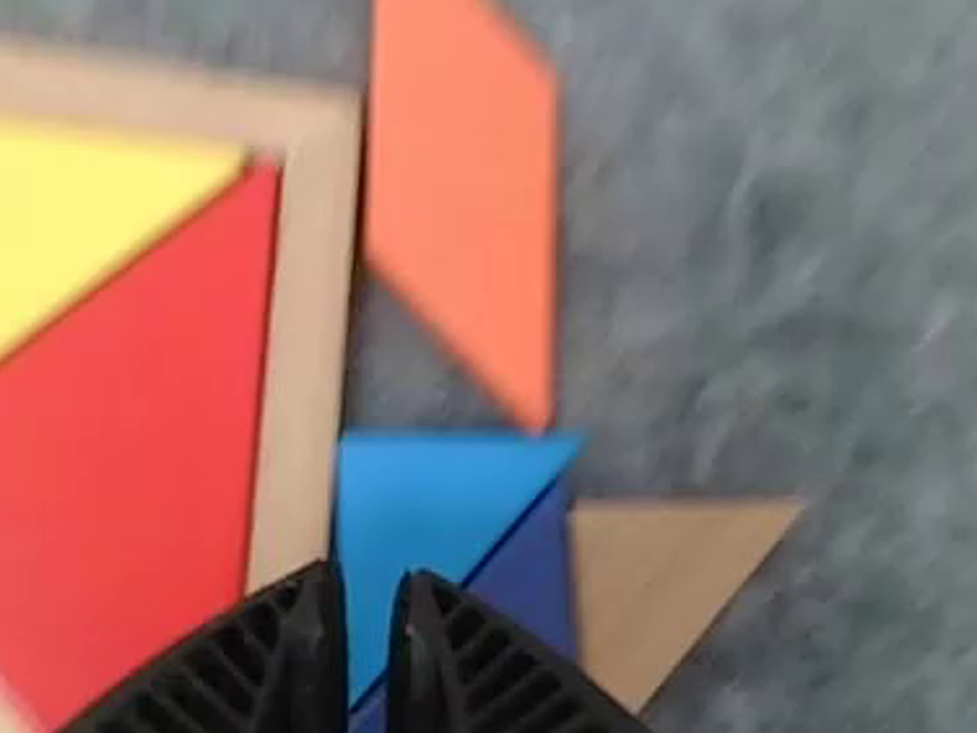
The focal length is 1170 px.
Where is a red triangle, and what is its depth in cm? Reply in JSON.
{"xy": [61, 508], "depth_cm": 14.6}
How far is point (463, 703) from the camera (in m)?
0.106
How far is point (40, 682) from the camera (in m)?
0.142
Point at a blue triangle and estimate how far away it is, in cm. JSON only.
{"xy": [424, 500], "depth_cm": 15.4}
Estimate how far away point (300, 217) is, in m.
0.158
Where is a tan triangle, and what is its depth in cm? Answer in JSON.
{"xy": [661, 565], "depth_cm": 16.0}
